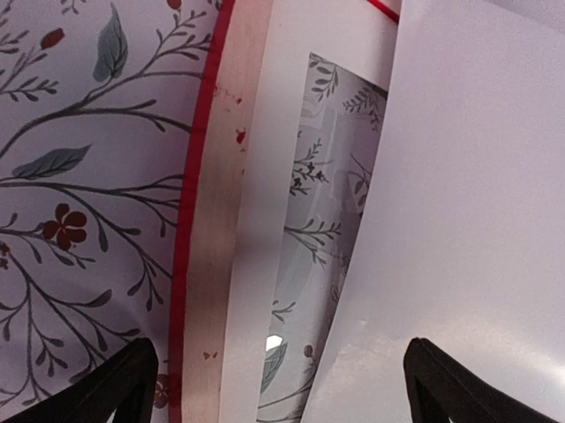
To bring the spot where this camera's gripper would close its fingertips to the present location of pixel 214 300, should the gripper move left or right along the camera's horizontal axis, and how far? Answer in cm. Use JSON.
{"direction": "left", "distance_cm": 2.4}

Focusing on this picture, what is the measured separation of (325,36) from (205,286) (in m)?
0.125

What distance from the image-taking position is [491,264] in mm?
136

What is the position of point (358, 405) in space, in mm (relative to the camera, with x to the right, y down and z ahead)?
(45, 113, 141)

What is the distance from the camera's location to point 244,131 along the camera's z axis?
0.102 m

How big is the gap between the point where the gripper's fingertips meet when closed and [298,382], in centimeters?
6.3

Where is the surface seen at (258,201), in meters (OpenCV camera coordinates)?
(-0.009, -0.002, 0.120)

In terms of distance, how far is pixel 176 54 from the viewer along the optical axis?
0.101 m

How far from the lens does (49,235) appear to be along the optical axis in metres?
0.081

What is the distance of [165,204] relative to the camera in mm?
103

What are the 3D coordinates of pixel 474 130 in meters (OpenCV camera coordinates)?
(0.108, -0.042, 0.139)

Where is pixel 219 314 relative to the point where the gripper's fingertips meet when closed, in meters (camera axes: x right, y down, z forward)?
(-0.023, -0.012, 0.013)

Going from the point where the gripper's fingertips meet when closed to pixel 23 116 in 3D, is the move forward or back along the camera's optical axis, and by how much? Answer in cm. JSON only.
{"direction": "back", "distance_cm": 2.1}

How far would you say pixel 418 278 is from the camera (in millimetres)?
141

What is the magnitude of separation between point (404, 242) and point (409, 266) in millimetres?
13

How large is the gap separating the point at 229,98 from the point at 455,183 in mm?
121

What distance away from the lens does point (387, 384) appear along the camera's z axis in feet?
0.462

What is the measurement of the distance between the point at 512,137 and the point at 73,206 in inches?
8.39

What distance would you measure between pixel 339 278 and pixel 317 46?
11.7cm

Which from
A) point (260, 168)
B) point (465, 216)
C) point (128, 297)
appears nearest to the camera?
point (128, 297)

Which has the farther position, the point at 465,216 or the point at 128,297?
the point at 465,216

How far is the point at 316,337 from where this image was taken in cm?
14.5

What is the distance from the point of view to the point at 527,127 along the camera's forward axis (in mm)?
132

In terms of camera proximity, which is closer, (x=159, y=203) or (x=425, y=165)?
(x=159, y=203)

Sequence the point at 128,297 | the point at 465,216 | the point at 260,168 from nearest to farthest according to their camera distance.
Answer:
the point at 128,297, the point at 260,168, the point at 465,216
